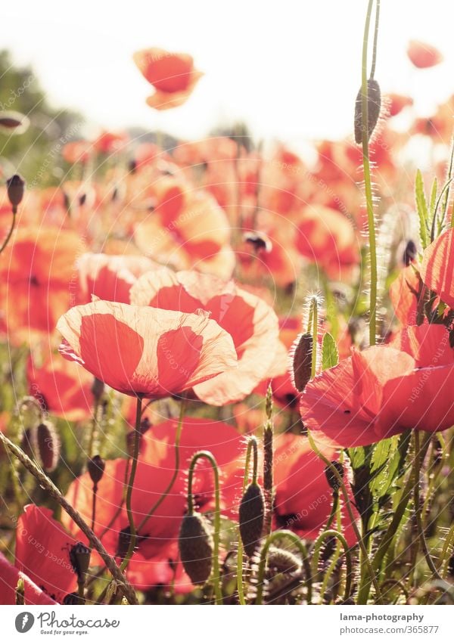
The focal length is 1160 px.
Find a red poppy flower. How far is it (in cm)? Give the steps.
Position in the image: (144, 347)
Endpoints: (57, 327), (235, 361)
Size in the image = √((235 - 57)² + (361 - 327)²) = 181 px
Physical size ≈ 5.6 cm
Distance = focal length · physical size / size in the image = 1160 · 5.6 / 181 = 35.9 cm
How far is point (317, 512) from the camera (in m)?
0.427
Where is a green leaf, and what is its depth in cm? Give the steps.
Position in the image: (421, 209)
Endpoints: (418, 169), (424, 249)
Size in the image = √((424 - 418)² + (249 - 169)²) = 80 px
Physical size ≈ 2.6 cm
Distance = focal length · physical size / size in the image = 1160 · 2.6 / 80 = 37.7 cm
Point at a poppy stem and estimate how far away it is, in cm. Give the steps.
Position in the image: (131, 485)
Endpoints: (123, 570), (138, 395)
Size in the image = √((138 - 123)² + (570 - 395)²) = 176 px
Physical size ≈ 5.8 cm
Distance = focal length · physical size / size in the image = 1160 · 5.8 / 176 = 38.2 cm
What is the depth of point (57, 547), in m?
0.396
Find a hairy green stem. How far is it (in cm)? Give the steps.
Position in the image: (216, 514)
Endpoints: (200, 451), (221, 603)
Size in the image = √((221 - 200)² + (603 - 451)²) = 153 px
Physical size ≈ 4.9 cm
Distance = focal length · physical size / size in the image = 1160 · 4.9 / 153 = 37.2 cm
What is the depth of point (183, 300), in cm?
40.7
